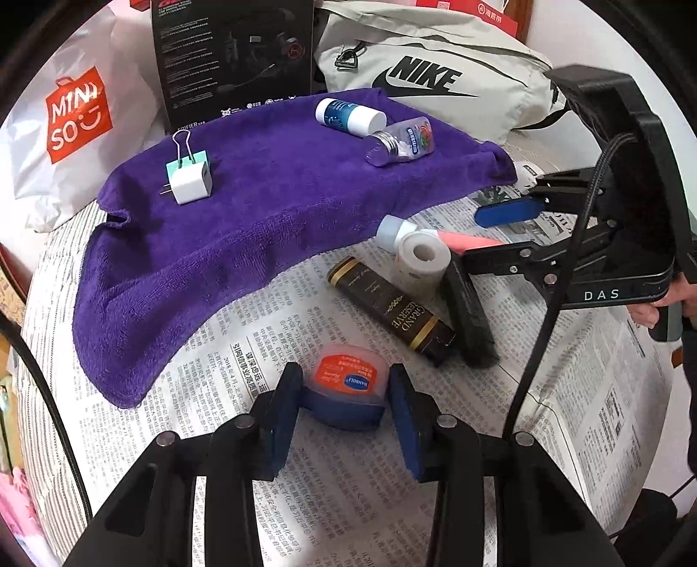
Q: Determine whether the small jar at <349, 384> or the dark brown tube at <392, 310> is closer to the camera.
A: small jar
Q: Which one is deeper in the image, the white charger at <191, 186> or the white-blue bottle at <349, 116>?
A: white-blue bottle
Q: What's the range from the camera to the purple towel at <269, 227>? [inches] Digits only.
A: 5.0
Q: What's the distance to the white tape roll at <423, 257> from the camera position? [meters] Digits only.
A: 0.137
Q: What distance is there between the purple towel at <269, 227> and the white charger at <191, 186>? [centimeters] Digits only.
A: 10.3
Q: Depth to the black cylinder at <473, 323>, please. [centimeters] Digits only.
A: 13.0
